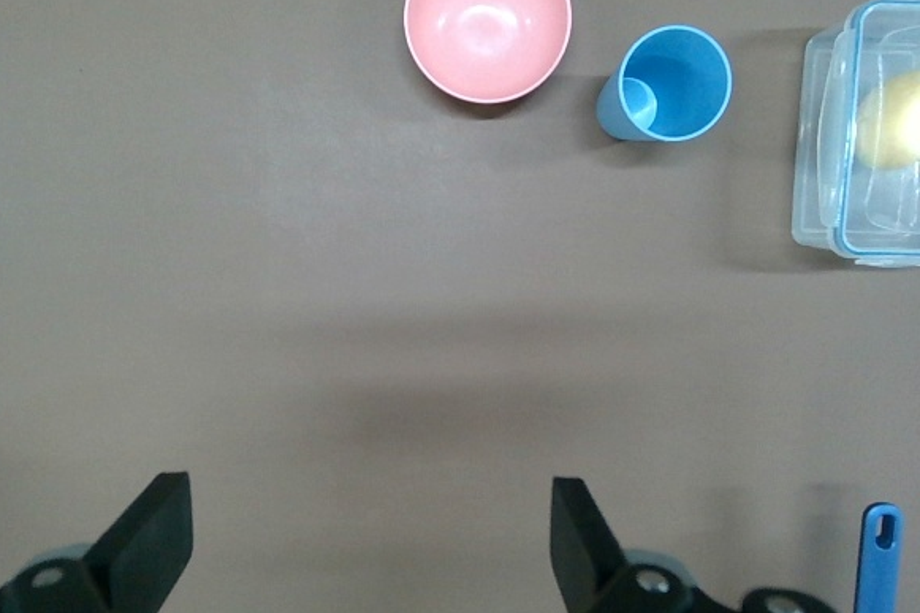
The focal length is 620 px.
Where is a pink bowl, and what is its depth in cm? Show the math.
Pixel: (486, 16)
Edges: (402, 18), (572, 18)
Size in the image = 572 − 402 = 170 px
Physical size ≈ 13.6 cm
Depth = focal length × physical size / size in the image = 620 × 13.6 / 170 = 49.6 cm
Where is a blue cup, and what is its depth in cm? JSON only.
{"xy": [670, 86], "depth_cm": 51.0}
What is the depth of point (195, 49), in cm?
54.6
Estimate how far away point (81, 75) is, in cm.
54.9
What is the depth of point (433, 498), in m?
0.578
